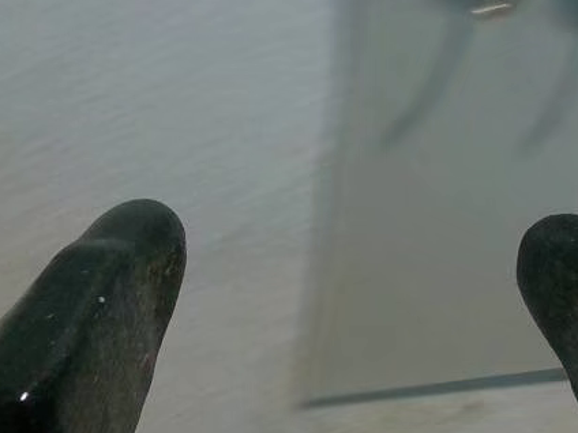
Measured from the camera, point (325, 181) is 21.1 cm away.
Measured from the camera, point (86, 169) is 18.8 cm away.
Measured from the camera, point (385, 3) is 19.2 cm away.
Measured from the camera, point (342, 140) is 20.6 cm away.
Measured from the camera, point (124, 290) is 7.4 cm away.
Measured from the camera, point (132, 283) is 7.8 cm away.
